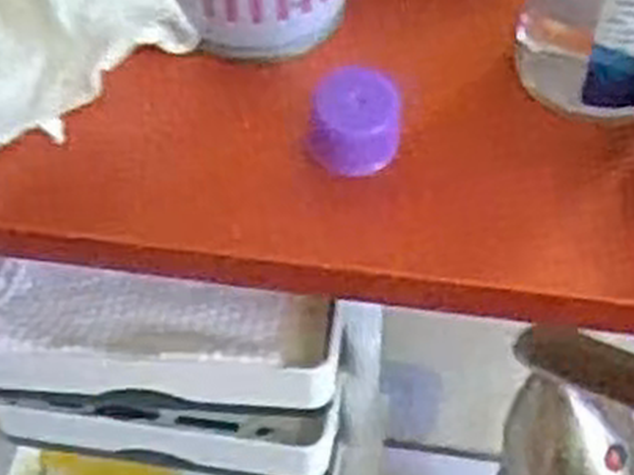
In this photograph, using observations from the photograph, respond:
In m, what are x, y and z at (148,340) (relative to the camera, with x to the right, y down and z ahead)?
(-0.053, 0.033, 0.365)

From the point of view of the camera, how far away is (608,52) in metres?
0.253

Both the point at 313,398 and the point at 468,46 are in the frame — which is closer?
the point at 468,46

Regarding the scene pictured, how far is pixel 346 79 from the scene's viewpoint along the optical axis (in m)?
0.254

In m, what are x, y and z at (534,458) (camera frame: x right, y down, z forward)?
(0.069, 0.070, 0.366)

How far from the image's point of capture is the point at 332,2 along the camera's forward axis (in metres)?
0.278

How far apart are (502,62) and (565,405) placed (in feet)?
0.419

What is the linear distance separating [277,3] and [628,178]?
8.8 centimetres

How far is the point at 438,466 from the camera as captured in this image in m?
0.500

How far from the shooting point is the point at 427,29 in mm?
294

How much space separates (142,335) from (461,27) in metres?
0.144

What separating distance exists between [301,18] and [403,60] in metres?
0.029

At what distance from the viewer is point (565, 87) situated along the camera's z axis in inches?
10.38

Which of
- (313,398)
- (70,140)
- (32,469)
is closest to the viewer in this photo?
(70,140)

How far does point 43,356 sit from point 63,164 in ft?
0.337

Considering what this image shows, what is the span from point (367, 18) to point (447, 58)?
27mm

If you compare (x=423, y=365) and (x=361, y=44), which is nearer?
(x=361, y=44)

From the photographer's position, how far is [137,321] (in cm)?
37.2

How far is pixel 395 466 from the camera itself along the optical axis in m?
0.499

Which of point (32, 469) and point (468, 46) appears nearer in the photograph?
point (468, 46)

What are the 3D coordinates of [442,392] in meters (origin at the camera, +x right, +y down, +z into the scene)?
(0.054, 0.066, 0.494)

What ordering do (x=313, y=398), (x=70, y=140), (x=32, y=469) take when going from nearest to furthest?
(x=70, y=140), (x=313, y=398), (x=32, y=469)

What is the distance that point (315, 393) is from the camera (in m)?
0.353
